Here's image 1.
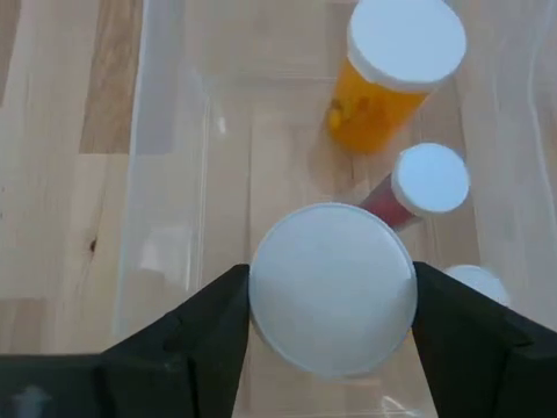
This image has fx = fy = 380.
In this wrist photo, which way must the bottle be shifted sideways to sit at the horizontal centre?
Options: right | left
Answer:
left
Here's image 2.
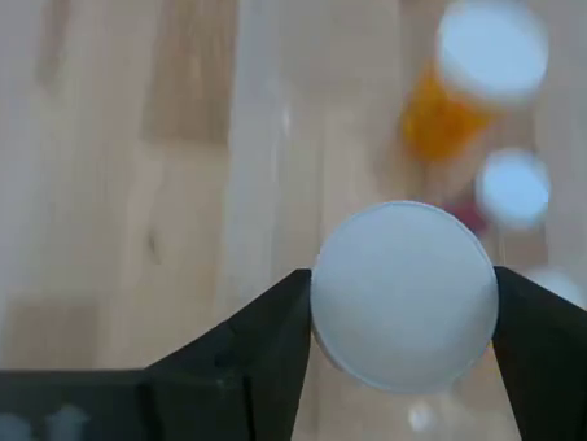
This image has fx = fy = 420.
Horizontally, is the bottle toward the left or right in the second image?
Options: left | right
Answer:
right
